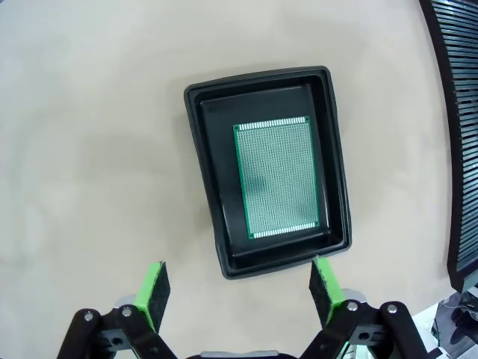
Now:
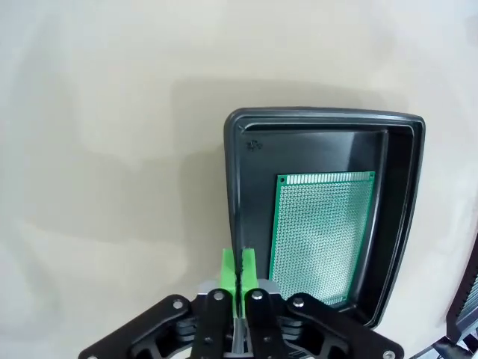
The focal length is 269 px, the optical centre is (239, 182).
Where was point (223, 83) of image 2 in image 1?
[189, 66]
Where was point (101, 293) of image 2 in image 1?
[121, 215]
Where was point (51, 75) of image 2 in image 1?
[91, 74]
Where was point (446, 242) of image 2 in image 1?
[410, 174]
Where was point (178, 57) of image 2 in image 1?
[162, 56]
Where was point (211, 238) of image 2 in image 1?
[192, 163]
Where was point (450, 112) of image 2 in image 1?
[373, 60]
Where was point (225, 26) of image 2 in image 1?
[186, 35]
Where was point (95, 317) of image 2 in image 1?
[116, 239]
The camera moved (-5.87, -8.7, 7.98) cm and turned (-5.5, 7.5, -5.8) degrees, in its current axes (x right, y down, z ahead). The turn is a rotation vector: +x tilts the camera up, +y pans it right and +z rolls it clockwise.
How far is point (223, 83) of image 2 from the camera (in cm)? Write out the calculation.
Match in image 1: (189, 66)
Lens distortion: too large to triangulate
Depth ≈ 14.6 cm
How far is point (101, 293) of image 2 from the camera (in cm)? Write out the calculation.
Match in image 1: (121, 215)
Lens distortion: too large to triangulate
Depth ≈ 17.0 cm
